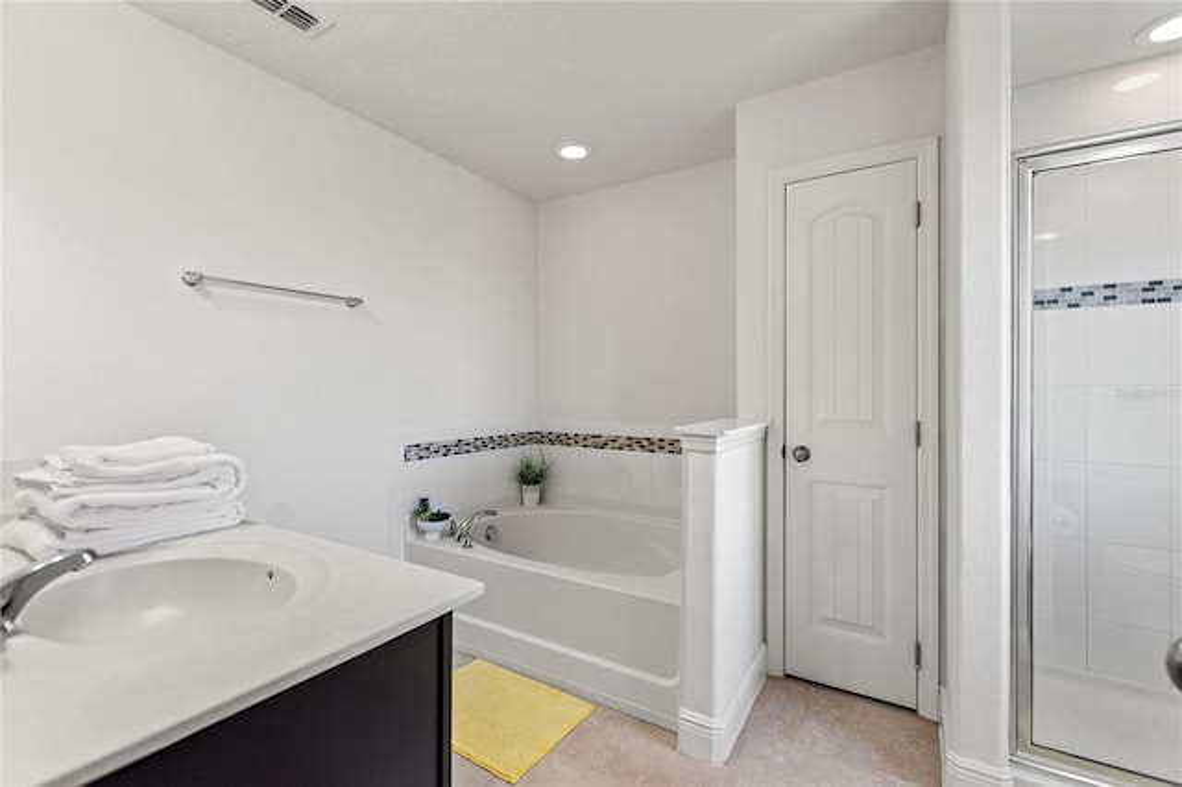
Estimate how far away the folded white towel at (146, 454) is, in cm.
136.9
